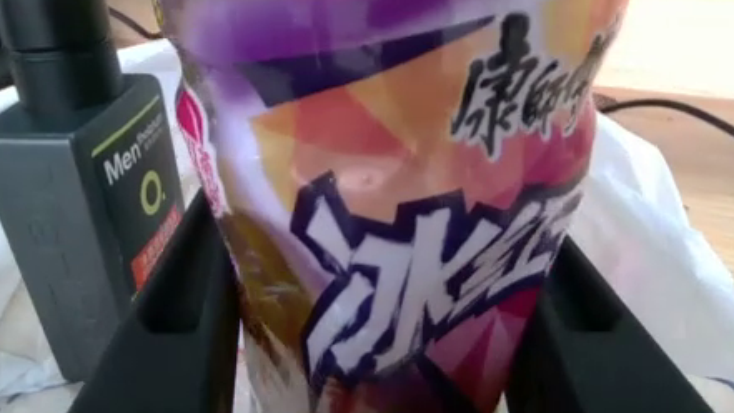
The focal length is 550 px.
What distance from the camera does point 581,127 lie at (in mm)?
65

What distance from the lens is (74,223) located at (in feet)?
0.498

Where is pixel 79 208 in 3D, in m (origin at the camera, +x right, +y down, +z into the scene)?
(-0.083, 0.001, 0.150)

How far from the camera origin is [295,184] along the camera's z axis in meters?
0.060

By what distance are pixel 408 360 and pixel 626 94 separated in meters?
0.383

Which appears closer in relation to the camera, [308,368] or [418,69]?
[418,69]

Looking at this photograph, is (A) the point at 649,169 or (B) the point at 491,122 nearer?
(B) the point at 491,122

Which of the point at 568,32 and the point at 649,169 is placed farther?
the point at 649,169

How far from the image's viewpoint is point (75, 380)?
17.7cm

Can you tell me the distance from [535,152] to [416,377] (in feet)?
0.116

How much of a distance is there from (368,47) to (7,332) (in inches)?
7.98

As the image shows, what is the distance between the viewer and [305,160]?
58 mm

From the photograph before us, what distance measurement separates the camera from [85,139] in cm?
14.6

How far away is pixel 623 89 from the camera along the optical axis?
40.9 cm

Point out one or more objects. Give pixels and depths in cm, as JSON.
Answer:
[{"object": "dark bottle", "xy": [75, 177], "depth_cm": 14.5}, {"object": "tea bottle", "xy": [406, 142], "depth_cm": 5.6}]

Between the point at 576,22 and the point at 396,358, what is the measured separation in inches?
1.81

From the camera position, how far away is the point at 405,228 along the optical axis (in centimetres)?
6.1

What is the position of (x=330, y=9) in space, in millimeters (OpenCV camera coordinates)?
(-3, -18, 48)
